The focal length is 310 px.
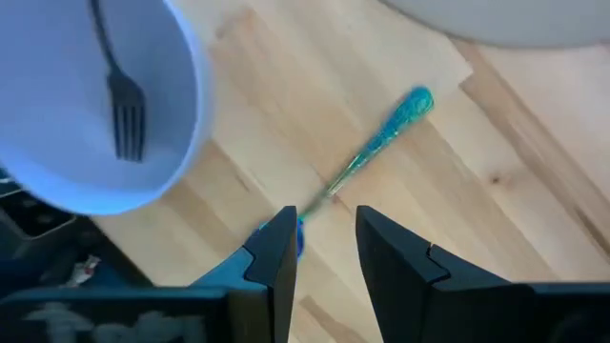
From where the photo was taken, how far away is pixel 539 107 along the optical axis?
212 millimetres

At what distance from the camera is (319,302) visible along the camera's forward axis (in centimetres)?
26.8

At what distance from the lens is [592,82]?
20.5cm

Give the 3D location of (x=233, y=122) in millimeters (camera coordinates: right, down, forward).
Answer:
(-55, -37, 244)

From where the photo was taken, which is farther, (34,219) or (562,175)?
(34,219)

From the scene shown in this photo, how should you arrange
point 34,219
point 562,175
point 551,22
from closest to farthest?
1. point 551,22
2. point 562,175
3. point 34,219

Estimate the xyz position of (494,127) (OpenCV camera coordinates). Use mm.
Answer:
(136, -30, 219)

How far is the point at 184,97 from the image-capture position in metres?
0.229

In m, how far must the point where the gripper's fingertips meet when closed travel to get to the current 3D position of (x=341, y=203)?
0.139

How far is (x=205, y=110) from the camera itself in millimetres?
181

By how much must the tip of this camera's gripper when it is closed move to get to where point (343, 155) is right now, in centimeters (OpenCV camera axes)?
(2.0, -2.9, 12.9)

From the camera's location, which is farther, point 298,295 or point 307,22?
point 298,295

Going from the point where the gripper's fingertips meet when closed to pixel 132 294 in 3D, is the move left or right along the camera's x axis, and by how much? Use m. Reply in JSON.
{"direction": "left", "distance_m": 0.029}

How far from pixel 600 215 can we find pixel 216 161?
0.955 feet

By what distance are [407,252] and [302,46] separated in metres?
0.190

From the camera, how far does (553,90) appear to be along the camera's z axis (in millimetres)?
209

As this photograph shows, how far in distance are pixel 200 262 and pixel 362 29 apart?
0.233 m

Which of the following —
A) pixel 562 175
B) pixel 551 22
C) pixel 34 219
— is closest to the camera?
pixel 551 22

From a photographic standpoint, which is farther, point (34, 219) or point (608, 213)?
point (34, 219)

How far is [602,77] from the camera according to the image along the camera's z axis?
20.3 centimetres

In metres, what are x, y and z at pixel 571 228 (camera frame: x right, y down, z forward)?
(0.199, 0.044, 0.227)

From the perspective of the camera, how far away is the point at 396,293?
7.3cm

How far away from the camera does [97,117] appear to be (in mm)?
238

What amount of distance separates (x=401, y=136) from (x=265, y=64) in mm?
115

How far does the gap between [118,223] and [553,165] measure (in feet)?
1.162

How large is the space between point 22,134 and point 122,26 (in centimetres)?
9.9

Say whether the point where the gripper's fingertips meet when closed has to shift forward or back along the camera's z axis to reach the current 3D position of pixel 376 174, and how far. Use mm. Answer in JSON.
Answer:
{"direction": "forward", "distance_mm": 129}
